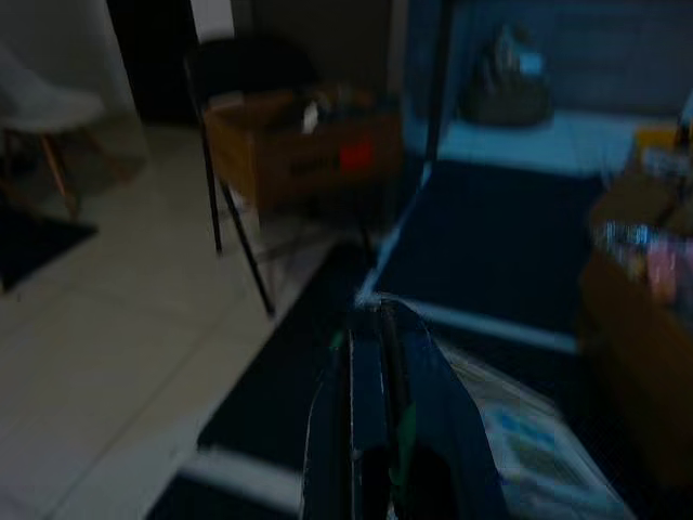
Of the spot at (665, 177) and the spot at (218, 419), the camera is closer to the spot at (218, 419).
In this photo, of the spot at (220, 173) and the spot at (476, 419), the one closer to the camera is the spot at (476, 419).
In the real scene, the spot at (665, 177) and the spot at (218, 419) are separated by 150.4 cm, point to point.
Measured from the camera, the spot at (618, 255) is 103.2 cm away.
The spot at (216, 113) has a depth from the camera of 124.5 cm.
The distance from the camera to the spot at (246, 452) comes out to 99.8 cm.
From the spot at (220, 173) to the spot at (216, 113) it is 17.2 cm.
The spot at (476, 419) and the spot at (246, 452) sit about 104.3 cm from each other.
